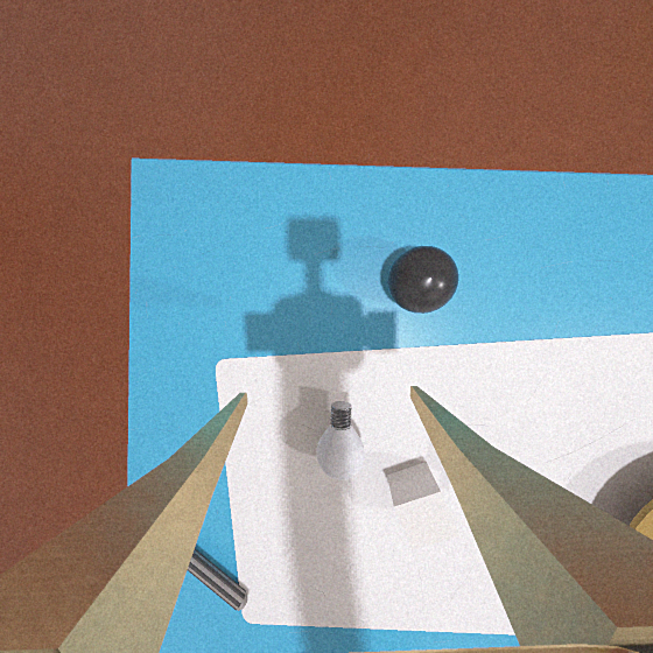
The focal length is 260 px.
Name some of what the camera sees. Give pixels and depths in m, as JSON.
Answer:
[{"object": "block", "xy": [421, 506], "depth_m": 0.188}, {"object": "ball", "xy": [422, 279], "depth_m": 0.165}, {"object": "screwdriver", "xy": [217, 581], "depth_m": 0.237}, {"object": "bulb", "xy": [341, 444], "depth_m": 0.193}]

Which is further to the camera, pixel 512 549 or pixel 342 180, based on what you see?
pixel 342 180

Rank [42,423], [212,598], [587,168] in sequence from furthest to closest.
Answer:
[42,423], [587,168], [212,598]

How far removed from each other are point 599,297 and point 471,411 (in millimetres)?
131

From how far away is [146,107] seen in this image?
1.039m

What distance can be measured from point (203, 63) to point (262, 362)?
1.376 m

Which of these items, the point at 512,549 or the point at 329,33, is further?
the point at 329,33

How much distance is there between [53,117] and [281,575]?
176.9 cm

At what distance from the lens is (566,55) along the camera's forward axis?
892mm

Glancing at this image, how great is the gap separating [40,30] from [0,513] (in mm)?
2171

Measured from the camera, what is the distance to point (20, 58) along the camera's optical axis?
1.071 metres

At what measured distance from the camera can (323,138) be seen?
0.987 metres

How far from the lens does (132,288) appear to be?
9.24 inches

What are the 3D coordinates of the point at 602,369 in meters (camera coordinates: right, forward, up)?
(0.217, 0.203, -0.034)

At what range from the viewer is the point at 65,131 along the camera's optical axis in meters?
1.078

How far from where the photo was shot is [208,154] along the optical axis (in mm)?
1031

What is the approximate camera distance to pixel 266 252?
22.1 cm

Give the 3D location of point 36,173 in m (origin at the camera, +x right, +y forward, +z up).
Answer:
(-1.238, 1.104, 0.655)
